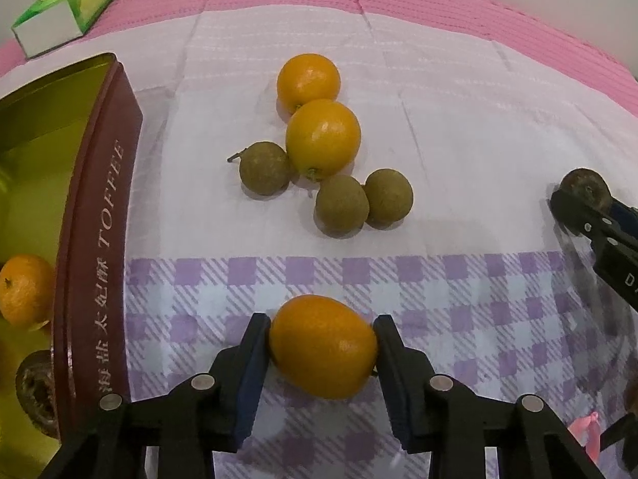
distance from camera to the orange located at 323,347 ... 0.10 meters.
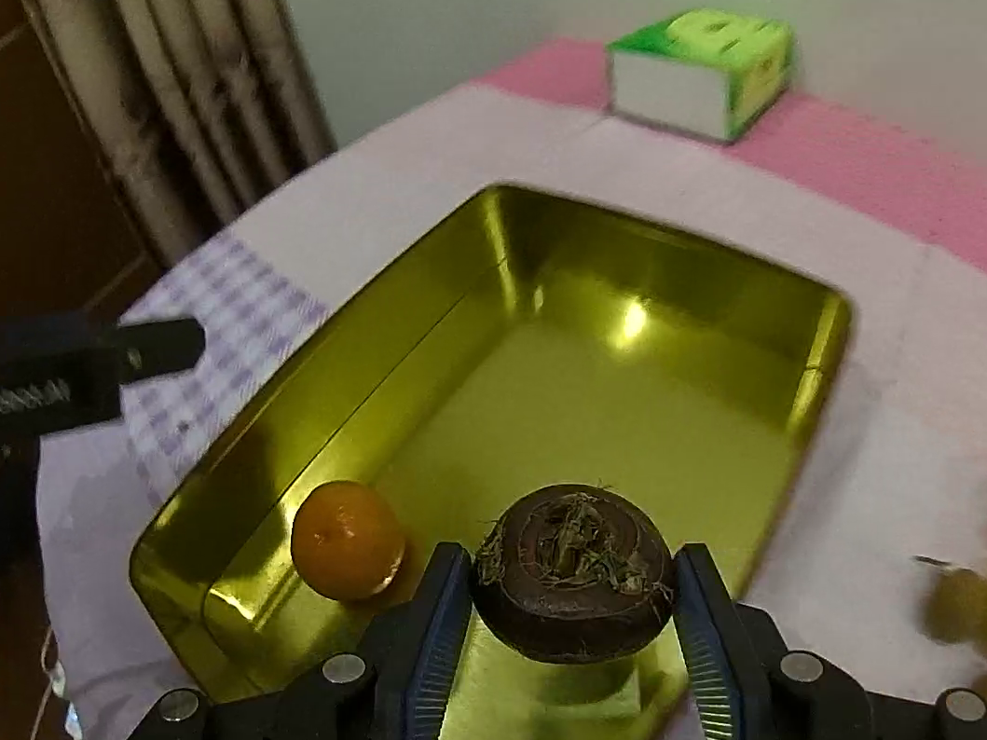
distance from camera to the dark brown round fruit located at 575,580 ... 0.10 meters.
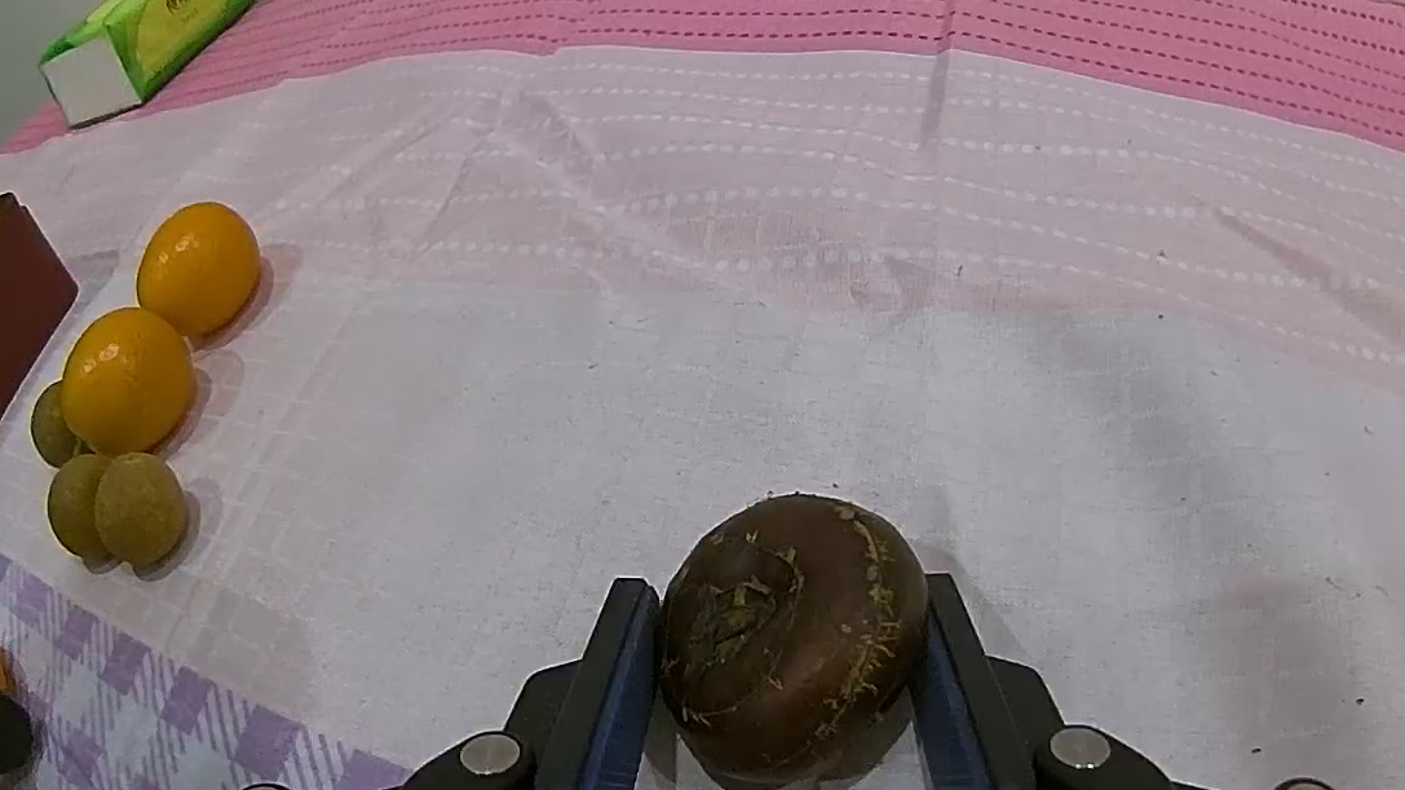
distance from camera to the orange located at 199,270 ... 0.17 meters.
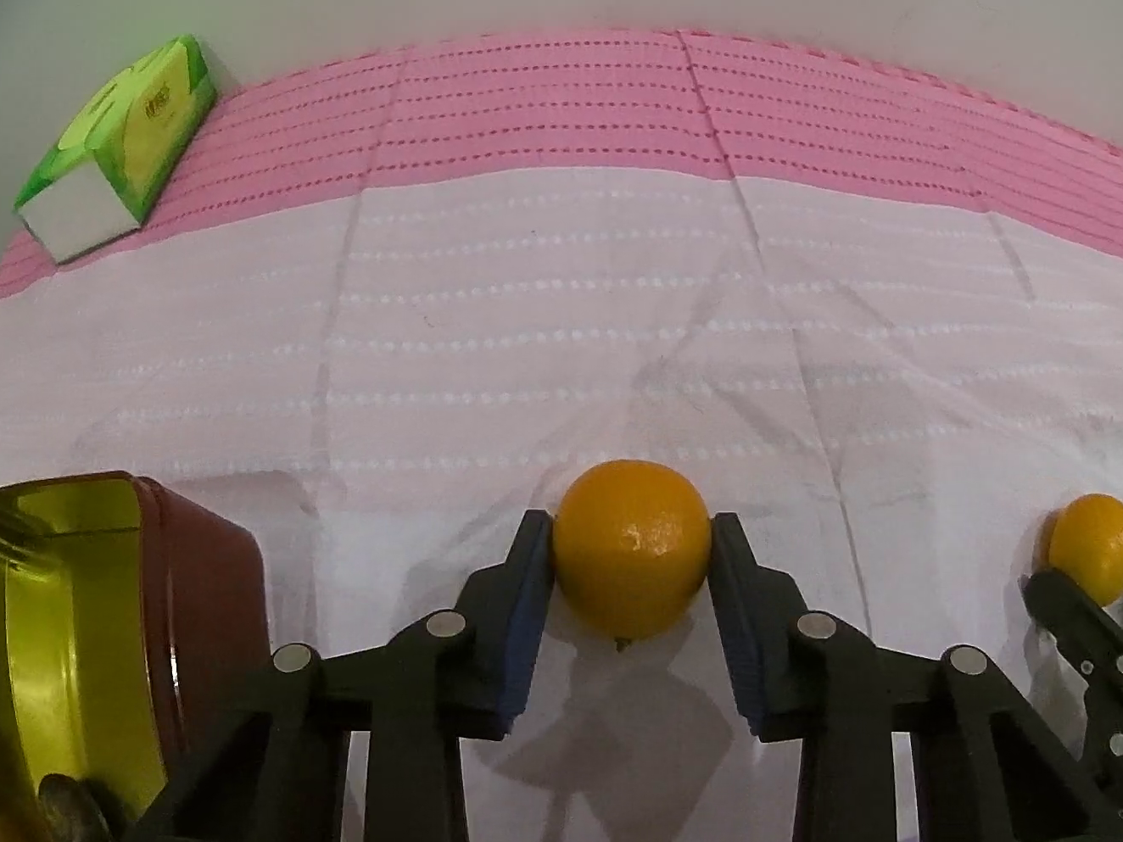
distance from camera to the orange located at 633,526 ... 0.10 meters.
